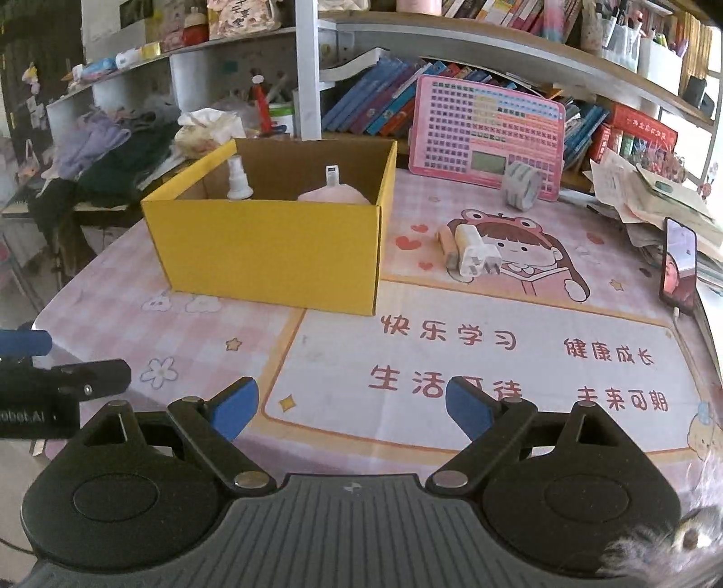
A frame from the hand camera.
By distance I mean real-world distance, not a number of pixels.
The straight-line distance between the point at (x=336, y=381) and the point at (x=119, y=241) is 44.0cm.
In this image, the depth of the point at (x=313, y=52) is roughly 53.1cm.
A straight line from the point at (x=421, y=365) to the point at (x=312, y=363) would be 9.5cm long.
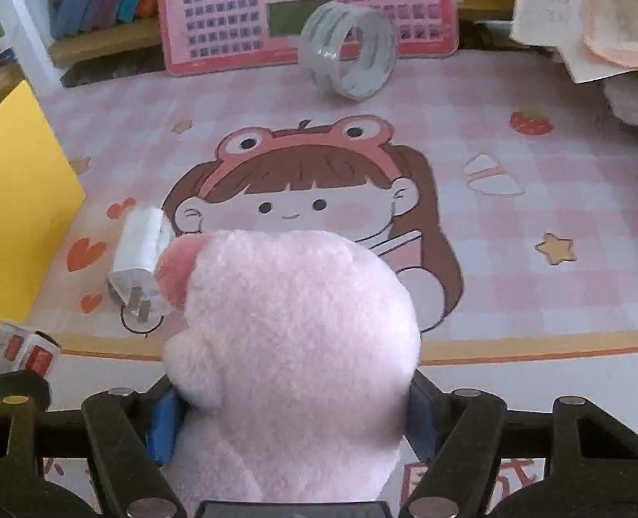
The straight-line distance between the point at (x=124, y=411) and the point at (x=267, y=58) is 45.5cm.
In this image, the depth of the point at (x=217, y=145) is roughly 39.0cm.
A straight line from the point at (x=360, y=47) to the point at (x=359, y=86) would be 3.5cm long.
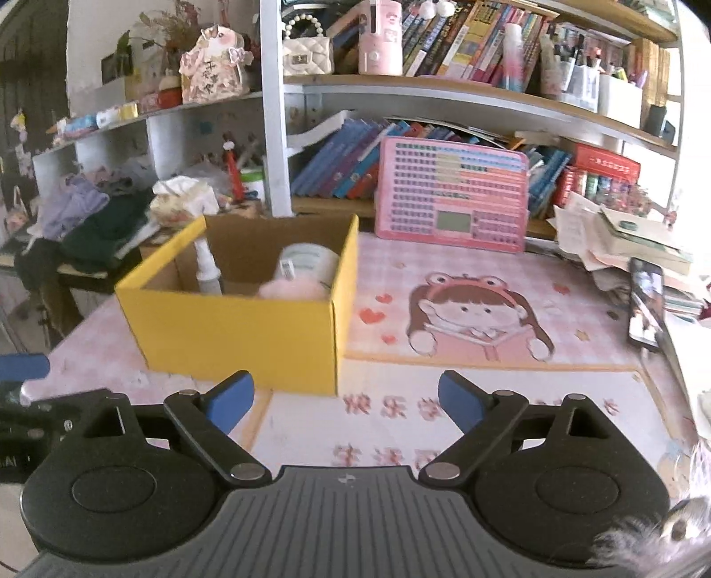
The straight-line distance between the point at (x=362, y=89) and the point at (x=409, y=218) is 32.6cm.
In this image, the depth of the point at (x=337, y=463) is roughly 27.0cm.
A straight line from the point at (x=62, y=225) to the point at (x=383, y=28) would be 83.9cm long.
